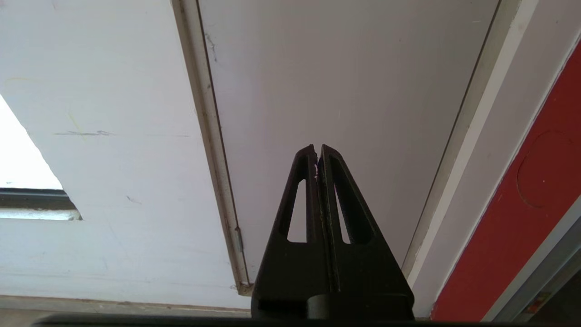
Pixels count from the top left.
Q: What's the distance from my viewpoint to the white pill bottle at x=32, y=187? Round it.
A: I can't answer that: there isn't a white pill bottle in the photo.
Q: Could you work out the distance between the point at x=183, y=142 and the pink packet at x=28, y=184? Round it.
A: The camera can't see the pink packet from here.
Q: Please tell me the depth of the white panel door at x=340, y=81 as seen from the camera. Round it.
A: 60 cm
